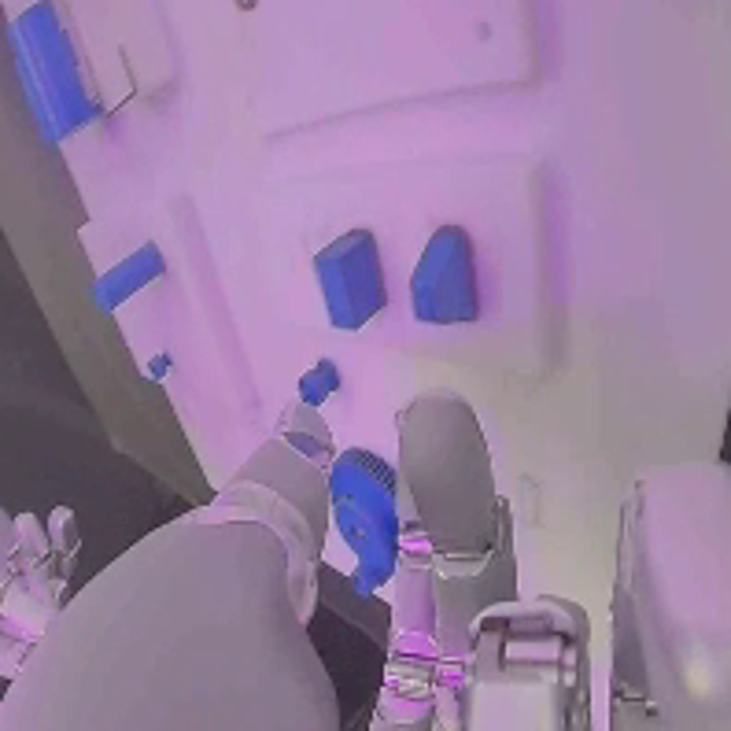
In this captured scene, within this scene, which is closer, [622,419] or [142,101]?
[622,419]

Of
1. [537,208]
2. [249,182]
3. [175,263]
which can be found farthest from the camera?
[175,263]

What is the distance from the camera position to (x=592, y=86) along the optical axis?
0.351ft

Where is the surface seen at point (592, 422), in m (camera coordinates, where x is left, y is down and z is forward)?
(-0.069, 0.011, 0.146)

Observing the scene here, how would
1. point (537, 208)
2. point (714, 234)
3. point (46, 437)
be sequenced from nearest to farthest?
point (714, 234), point (537, 208), point (46, 437)

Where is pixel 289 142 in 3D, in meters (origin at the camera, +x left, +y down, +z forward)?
(0.026, -0.065, 0.178)

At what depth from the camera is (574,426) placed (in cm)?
15.2

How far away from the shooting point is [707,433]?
0.390ft

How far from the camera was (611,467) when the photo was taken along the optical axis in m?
0.148

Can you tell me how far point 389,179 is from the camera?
0.151 meters

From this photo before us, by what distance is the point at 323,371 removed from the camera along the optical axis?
0.742 ft

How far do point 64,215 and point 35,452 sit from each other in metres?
0.845

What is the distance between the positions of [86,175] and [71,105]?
0.085 metres

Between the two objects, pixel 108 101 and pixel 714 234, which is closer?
pixel 714 234

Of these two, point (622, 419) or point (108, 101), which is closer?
point (622, 419)

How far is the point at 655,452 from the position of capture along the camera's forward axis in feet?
0.436

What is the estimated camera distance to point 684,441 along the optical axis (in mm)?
125

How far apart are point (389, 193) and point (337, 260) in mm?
23

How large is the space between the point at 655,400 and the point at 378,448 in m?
0.137

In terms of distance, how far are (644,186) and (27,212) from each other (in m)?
0.553

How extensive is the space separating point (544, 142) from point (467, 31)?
2.8 centimetres

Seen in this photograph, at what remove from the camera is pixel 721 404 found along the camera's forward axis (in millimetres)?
113

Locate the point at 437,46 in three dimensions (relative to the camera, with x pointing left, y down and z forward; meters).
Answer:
(-0.018, -0.065, 0.121)
